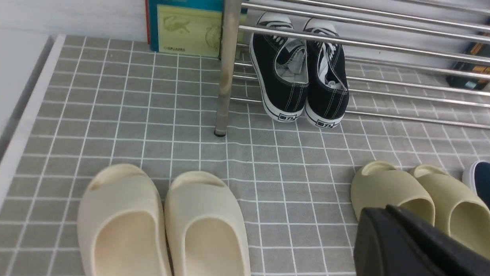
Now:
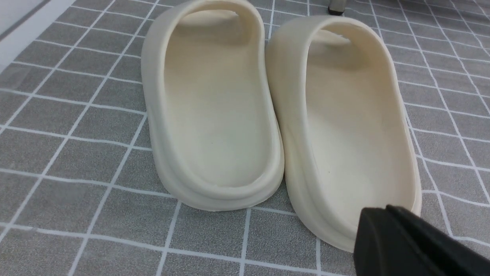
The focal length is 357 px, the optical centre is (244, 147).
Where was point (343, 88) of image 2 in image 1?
[215, 235]
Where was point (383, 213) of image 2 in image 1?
on the gripper
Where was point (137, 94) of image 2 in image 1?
[78, 260]
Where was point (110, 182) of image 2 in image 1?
out of view
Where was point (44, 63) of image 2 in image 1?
[7, 245]
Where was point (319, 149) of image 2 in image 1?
out of view
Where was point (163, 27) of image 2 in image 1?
[90, 236]
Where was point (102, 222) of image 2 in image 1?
out of view
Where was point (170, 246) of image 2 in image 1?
out of view
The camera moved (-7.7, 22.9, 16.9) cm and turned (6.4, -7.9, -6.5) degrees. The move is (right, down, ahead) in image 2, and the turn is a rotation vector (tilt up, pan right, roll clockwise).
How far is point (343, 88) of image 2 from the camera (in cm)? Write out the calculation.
Match in image 1: (215, 235)
Lens distortion: small
Without the rotation = (215, 235) rotated by (-6.4, 7.9, 6.5) degrees = (252, 277)
Disparity in y = 277 − 88 = 189 px
Pixels from centre = 277 − 147 = 130 px
Depth = (focal length × move down − pixels from centre × move ahead) / disparity = (357 × 22.9 − 130 × 16.9) / 189 = (8175.3 − 2197) / 189 = 5978.3 / 189 = 31.6 cm
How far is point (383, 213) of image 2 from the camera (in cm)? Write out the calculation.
Match in image 1: it moves with the camera, so can't triangulate
Estimated depth ≈ 10.9 cm
